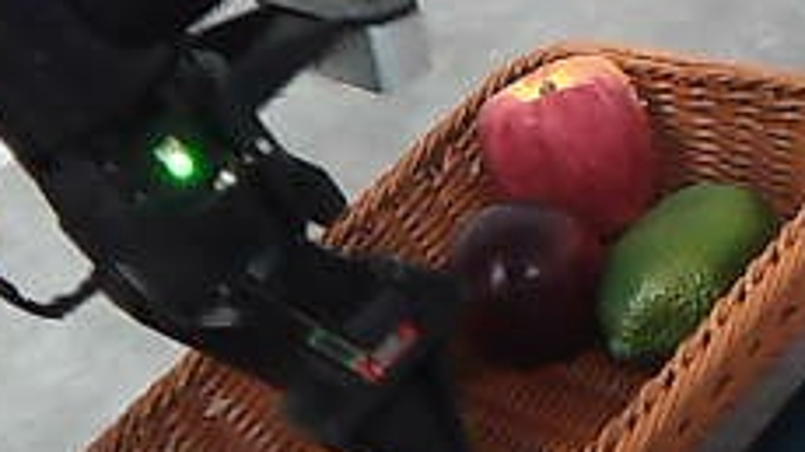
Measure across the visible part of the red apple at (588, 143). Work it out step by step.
Physical size ≈ 6.3 cm
Edge pixels: (506, 191), (646, 111)
Size in pixels = sqrt((646 - 506)^2 + (191 - 111)^2) = 161 px
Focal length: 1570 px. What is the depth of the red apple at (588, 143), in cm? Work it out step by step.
Depth = focal length * physical size / size in pixels = 1570 * 6.3 / 161 = 61.4 cm
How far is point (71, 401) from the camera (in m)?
0.695
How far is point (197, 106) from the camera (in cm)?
43.0
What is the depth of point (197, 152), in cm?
43.1
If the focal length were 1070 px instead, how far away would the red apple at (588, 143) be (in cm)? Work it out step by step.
Depth = focal length * physical size / size in pixels = 1070 * 6.3 / 161 = 41.9 cm
